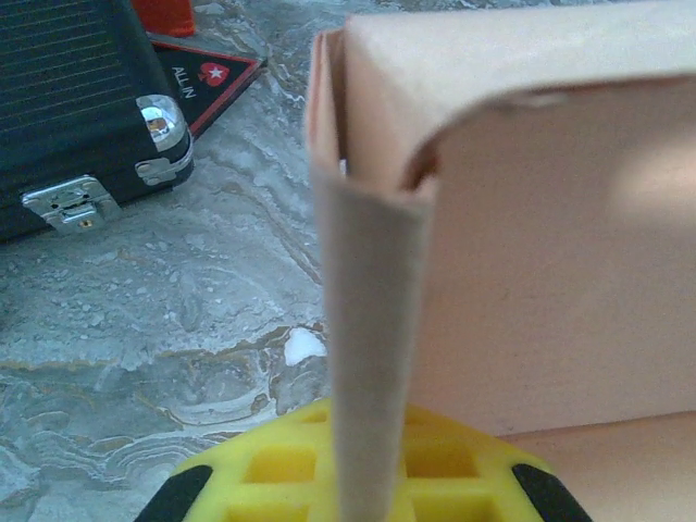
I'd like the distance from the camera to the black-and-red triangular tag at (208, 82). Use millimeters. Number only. 231
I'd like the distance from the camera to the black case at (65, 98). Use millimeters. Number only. 153
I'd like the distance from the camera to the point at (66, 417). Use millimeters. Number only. 185
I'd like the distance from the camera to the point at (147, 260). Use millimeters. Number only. 208
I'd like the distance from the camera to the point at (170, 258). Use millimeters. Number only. 211
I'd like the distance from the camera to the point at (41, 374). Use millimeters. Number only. 187
